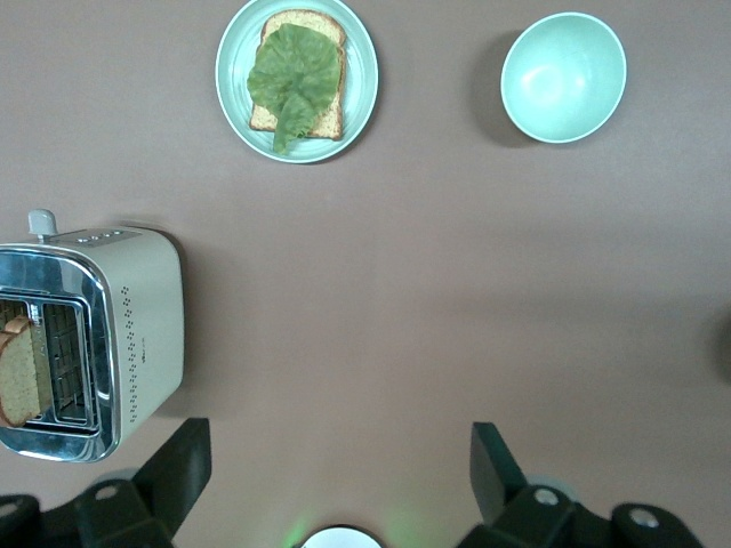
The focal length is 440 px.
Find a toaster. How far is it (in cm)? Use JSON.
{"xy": [97, 291], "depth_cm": 45.0}
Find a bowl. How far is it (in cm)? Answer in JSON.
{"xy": [564, 69], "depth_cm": 52.3}
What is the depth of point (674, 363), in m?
0.61
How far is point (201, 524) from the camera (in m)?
0.73
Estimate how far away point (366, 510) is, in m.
0.70
